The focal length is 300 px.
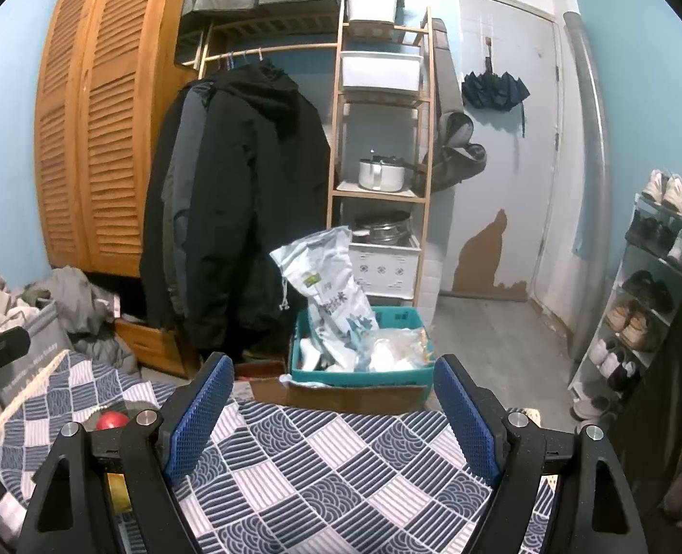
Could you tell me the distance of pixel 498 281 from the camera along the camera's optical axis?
5.638ft

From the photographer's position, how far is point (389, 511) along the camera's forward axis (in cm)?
33.9

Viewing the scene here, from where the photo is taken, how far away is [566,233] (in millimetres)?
1388

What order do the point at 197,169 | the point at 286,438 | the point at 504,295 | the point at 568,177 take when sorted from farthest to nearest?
the point at 504,295 → the point at 568,177 → the point at 197,169 → the point at 286,438

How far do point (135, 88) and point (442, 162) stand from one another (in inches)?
37.43

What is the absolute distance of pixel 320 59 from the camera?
897 millimetres

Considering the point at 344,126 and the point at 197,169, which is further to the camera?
the point at 344,126

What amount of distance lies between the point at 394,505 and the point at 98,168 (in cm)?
116.2

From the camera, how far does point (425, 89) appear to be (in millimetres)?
733

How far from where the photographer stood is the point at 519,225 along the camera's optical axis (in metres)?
1.560

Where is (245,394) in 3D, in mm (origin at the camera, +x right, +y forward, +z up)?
(-291, 826, -357)

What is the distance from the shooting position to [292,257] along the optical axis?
664 millimetres

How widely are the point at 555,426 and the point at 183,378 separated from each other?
1448 mm

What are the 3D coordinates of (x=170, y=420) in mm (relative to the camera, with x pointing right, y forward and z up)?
(-50, 69, -42)

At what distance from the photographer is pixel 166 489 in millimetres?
47

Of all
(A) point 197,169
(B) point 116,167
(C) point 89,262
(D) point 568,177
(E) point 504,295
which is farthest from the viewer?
(E) point 504,295

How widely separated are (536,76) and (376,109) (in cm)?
117.7

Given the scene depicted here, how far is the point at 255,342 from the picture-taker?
1017mm

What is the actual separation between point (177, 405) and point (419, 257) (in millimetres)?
835

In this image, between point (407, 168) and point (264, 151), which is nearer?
point (264, 151)

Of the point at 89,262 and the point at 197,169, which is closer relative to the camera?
the point at 197,169

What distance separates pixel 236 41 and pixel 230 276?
96.4 cm

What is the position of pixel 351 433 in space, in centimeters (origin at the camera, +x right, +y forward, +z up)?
(2.0, 45.8, -26.7)
